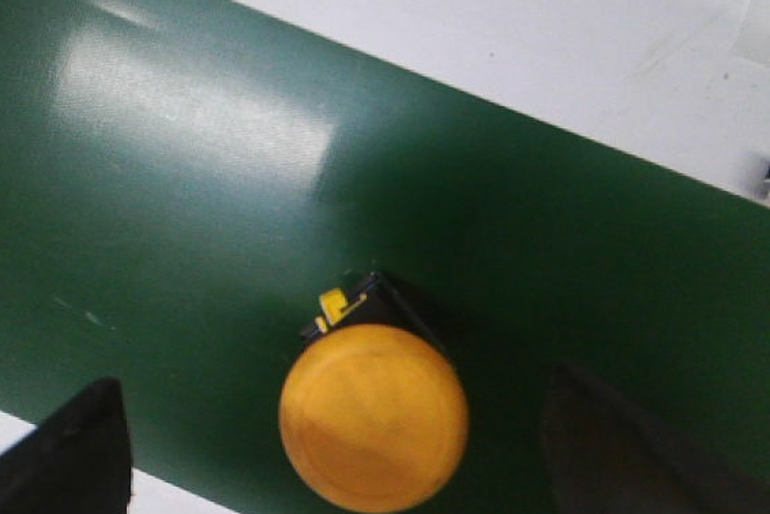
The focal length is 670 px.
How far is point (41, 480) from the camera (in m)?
0.084
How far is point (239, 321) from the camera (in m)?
0.205
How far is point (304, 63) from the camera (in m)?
0.198
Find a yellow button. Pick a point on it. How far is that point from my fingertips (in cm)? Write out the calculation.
Where the fingertips would meet: at (342, 423), depth ≈ 11.7 cm
Yellow button: at (371, 402), depth ≈ 13.3 cm
Ahead = object depth - fingertip depth = 13.3 - 11.7 = 1.6 cm
Right of the fingertips ≈ 0.6 cm
Down from the fingertips ≈ 0.0 cm
Distance = sqrt(ahead^2 + right^2 + down^2) = sqrt(1.6^2 + 0.6^2 + 0.0^2) = 1.7 cm
